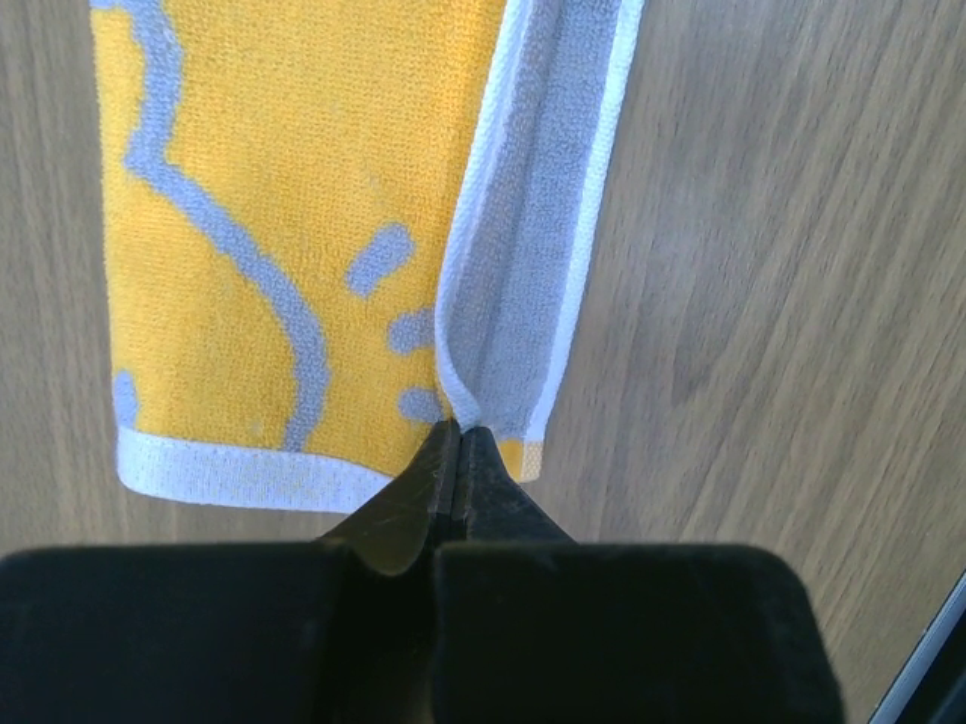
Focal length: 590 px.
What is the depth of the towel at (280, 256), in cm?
15.5
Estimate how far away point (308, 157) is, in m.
0.146
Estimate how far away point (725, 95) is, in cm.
14.2
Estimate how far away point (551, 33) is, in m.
0.133
